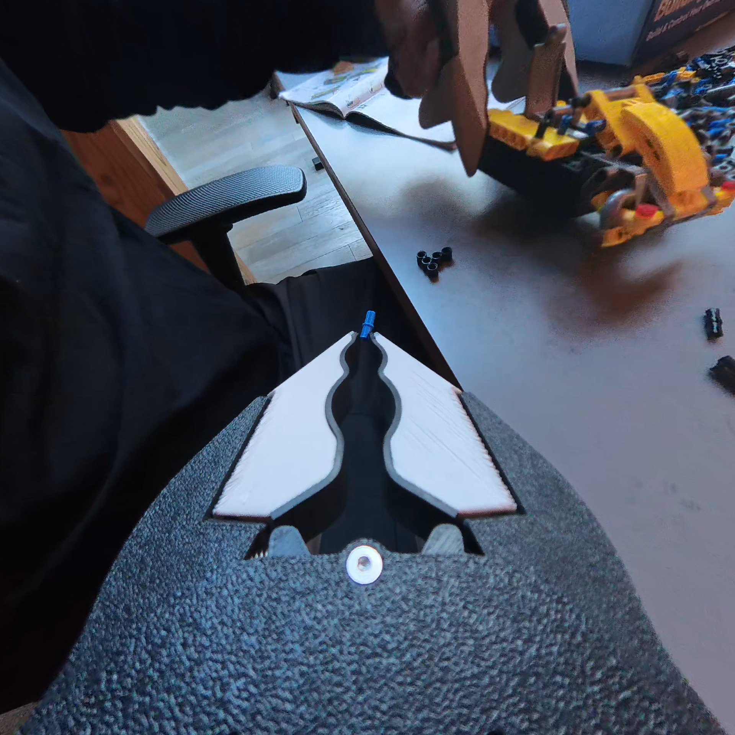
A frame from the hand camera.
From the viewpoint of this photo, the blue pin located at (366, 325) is 15.3 cm away.
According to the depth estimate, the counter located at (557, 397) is 15.9 cm from the camera.
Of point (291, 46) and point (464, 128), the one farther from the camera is point (291, 46).
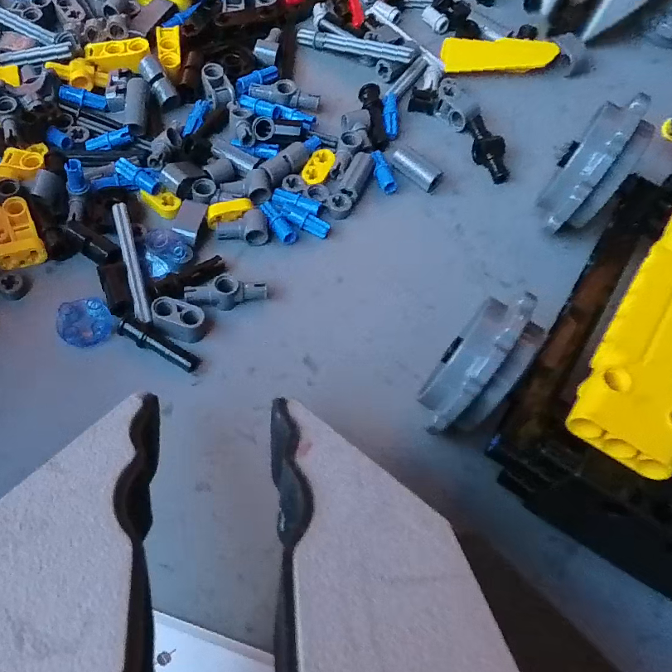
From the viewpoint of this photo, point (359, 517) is 9.6 cm away.
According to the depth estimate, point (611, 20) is 27.1 cm from the camera.
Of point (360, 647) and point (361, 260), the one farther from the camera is point (361, 260).
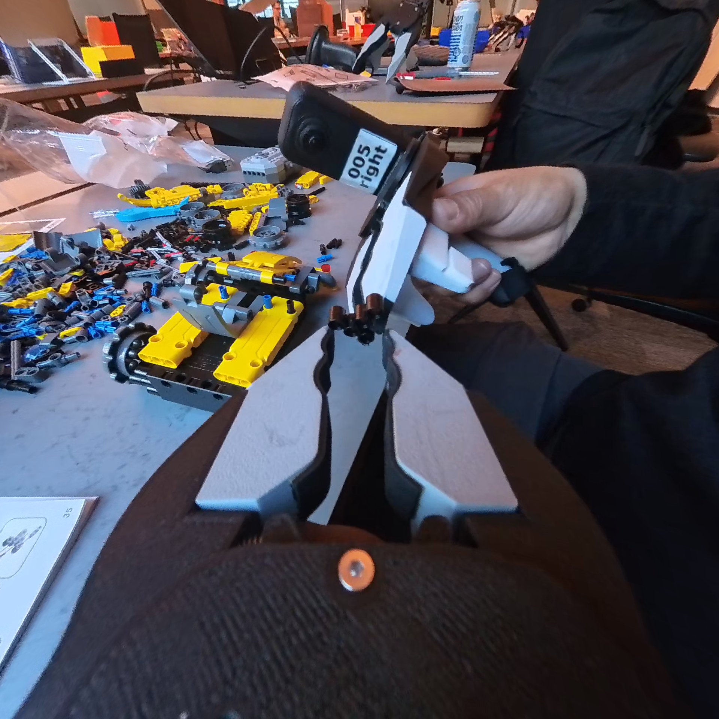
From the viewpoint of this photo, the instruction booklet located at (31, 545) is 13.6 cm away.
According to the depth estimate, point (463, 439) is 7.8 cm from the camera.
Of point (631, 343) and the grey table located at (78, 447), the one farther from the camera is point (631, 343).
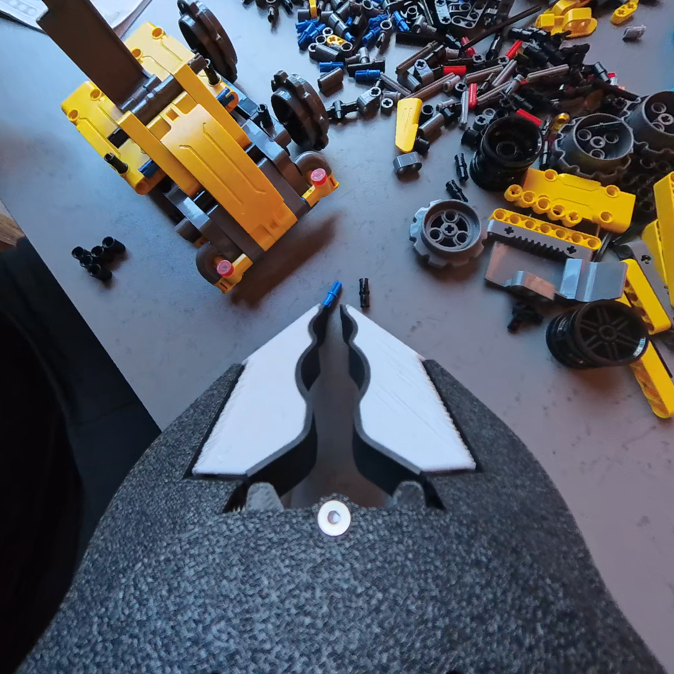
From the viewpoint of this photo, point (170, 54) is 14.8 cm away.
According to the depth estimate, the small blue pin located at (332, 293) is 15.2 cm from the camera.
